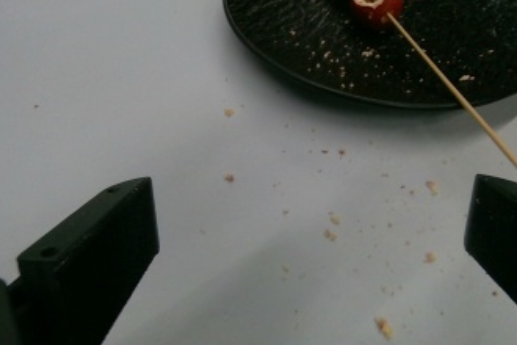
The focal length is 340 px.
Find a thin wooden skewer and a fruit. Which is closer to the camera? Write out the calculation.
Thin wooden skewer: pixel (466, 104), depth ≈ 16.3 cm
Fruit: pixel (378, 0), depth ≈ 20.0 cm
Comparison: 16.3 < 20.0
Closer: thin wooden skewer
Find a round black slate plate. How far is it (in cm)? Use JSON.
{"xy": [481, 24], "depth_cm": 21.9}
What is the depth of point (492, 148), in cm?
17.8
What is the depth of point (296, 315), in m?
0.13
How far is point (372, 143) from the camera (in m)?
0.18
